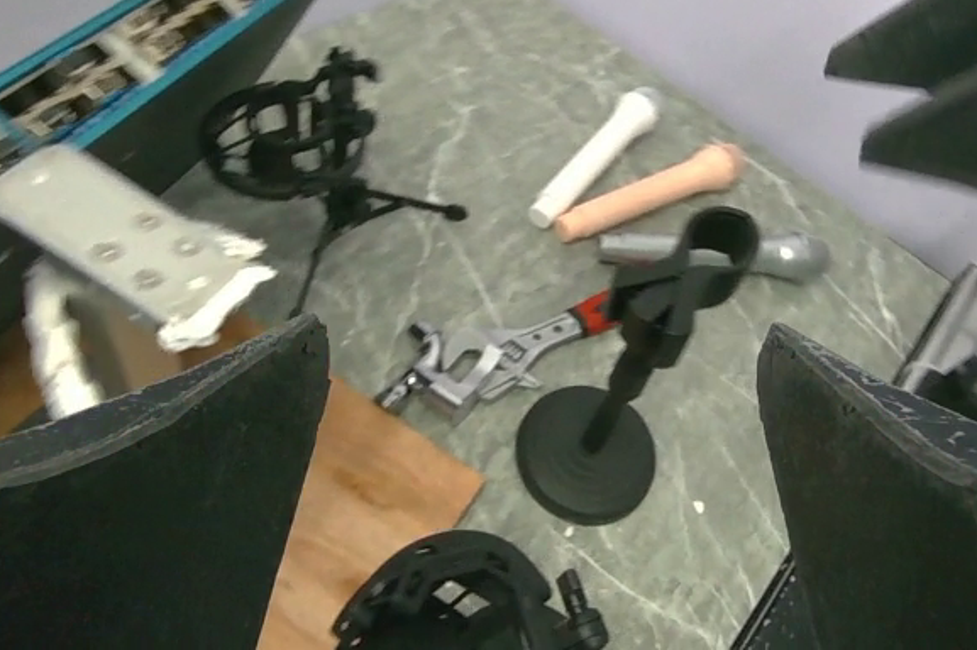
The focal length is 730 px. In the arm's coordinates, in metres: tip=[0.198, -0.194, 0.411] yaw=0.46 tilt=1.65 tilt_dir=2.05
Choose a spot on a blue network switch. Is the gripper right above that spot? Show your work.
Blue network switch: pixel (112, 92)
Going straight down, the gripper lands at: (444, 625)
Offset right in the picture ~ -0.186 m
Offset up in the picture ~ 0.188 m
Picture right, in the arm's axes = (cos(yaw), sin(yaw)) = (cos(0.46), sin(0.46)) = (0.896, 0.444)
Picture up, in the arm's axes = (-sin(yaw), cos(yaw)) = (-0.444, 0.896)
Move = offset right * picture right + offset up * picture up = -0.186 * (0.896, 0.444) + 0.188 * (-0.444, 0.896) = (-0.250, 0.086) m
Goal = tip + move = (0.198, -0.194) + (-0.250, 0.086) = (-0.052, -0.108) m
Length of the move = sqrt((-0.250)**2 + 0.086**2) = 0.264 m
Lined up (within 0.02 m)? 0.264 >= 0.02, so no
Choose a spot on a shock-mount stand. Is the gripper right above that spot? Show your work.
Shock-mount stand: pixel (586, 439)
Going straight down, the gripper lands at: (444, 625)
Offset right in the picture ~ 0.099 m
Offset up in the picture ~ 0.184 m
Picture right, in the arm's axes = (cos(yaw), sin(yaw)) = (cos(0.46), sin(0.46)) = (0.896, 0.444)
Picture up, in the arm's axes = (-sin(yaw), cos(yaw)) = (-0.444, 0.896)
Move = offset right * picture right + offset up * picture up = 0.099 * (0.896, 0.444) + 0.184 * (-0.444, 0.896) = (0.007, 0.209) m
Goal = tip + move = (0.198, -0.194) + (0.007, 0.209) = (0.205, 0.015) m
Length of the move = sqrt(0.007**2 + 0.209**2) = 0.209 m
Lined up (within 0.02 m)? 0.209 >= 0.02, so no
